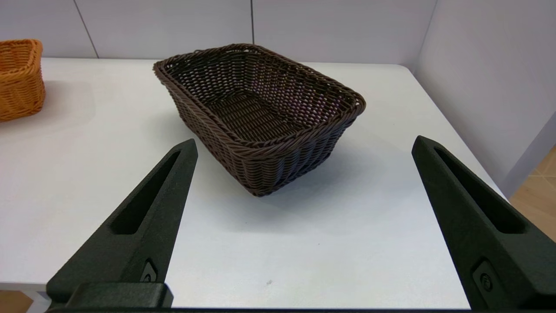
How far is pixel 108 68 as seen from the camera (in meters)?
0.65

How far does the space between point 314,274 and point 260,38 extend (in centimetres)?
55.6

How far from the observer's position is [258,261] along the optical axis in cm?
27.8

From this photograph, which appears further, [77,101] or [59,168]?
[77,101]

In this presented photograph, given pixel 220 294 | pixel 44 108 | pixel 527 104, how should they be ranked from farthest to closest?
pixel 44 108 > pixel 527 104 > pixel 220 294

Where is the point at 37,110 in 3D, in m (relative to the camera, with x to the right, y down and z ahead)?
(-0.435, -0.086, 0.501)

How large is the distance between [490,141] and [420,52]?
1.046 feet

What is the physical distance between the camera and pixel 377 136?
1.459 feet

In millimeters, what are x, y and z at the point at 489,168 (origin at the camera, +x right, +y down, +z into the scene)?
(330, 15, 434)

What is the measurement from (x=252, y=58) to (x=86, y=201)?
0.33 m

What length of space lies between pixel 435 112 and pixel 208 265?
1.519 ft

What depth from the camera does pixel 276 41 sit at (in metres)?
0.66

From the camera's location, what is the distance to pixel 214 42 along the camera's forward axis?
0.66 m

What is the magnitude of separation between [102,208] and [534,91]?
22.06 inches

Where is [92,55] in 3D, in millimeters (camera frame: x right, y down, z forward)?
(-459, -254, 687)

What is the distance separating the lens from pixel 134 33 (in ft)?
2.13

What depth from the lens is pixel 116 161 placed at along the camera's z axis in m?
0.40

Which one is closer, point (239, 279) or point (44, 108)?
point (239, 279)

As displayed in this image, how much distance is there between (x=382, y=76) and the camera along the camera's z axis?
24.64 inches

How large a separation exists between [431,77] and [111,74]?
716mm

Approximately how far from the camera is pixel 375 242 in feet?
0.97

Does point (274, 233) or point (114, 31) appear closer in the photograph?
point (274, 233)

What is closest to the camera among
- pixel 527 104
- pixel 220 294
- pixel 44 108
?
pixel 220 294
